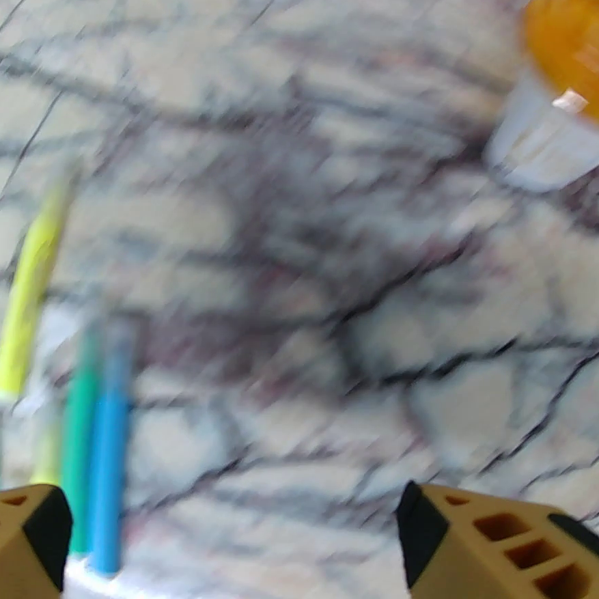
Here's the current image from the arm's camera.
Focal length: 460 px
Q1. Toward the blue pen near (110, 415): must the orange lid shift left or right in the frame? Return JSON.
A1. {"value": "left"}

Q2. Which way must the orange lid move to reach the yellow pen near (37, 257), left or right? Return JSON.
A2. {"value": "left"}

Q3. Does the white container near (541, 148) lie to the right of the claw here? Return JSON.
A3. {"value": true}

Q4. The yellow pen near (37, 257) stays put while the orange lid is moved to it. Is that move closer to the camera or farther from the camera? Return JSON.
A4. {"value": "farther"}

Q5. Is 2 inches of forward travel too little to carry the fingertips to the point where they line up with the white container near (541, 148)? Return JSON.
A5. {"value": true}

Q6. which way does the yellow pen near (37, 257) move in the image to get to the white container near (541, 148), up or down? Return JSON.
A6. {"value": "up"}

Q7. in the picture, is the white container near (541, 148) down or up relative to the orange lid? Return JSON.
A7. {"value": "down"}

